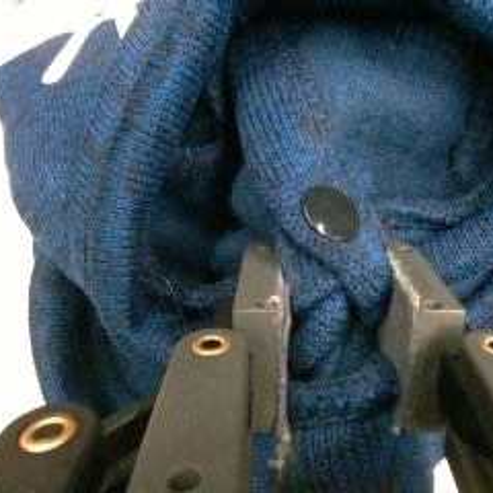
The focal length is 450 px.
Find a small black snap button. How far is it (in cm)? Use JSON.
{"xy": [331, 212], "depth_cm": 9.2}
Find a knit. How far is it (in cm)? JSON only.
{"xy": [337, 309], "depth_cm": 9.2}
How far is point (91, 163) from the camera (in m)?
0.09
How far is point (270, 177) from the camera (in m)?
0.09
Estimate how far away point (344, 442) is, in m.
0.09
